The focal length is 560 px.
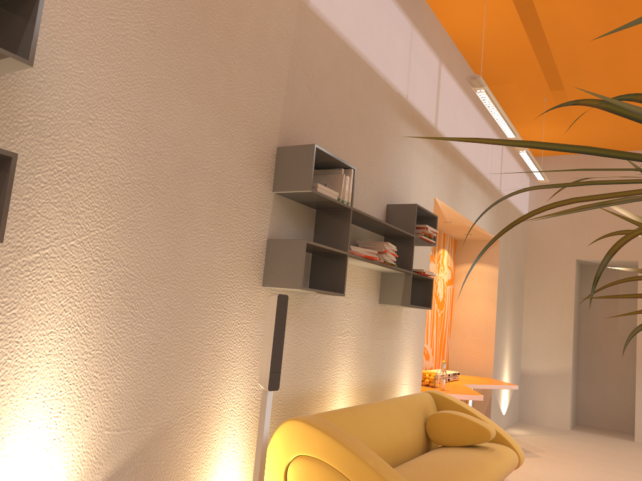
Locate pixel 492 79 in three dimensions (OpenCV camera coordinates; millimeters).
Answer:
(2021, -1895, 6551)

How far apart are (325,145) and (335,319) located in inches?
45.3

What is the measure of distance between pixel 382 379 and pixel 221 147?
2.46 meters

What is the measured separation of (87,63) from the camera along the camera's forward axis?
209 centimetres

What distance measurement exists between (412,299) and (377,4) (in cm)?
236

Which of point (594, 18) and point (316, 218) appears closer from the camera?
point (316, 218)

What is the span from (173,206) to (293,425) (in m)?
1.24

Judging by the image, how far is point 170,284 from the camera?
2459mm

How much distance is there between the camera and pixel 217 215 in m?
2.72

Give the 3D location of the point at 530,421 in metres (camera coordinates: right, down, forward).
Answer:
(3.25, 2.82, 8.65)

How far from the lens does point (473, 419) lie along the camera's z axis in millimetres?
3919

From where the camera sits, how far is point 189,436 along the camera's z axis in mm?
2575

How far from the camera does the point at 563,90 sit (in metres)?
6.66

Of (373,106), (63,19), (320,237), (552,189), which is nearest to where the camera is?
(63,19)

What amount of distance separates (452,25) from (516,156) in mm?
3498

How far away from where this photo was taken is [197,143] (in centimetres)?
259

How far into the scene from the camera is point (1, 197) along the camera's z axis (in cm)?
159

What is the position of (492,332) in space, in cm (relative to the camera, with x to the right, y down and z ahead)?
(229, 124, 744)

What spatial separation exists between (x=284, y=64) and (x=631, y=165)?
727 cm

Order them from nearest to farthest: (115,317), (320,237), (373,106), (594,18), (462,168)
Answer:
(115,317), (320,237), (373,106), (594,18), (462,168)

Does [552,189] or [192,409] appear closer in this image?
[192,409]

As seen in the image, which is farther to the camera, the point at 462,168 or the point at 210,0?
the point at 462,168

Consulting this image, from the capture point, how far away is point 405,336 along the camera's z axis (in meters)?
4.77
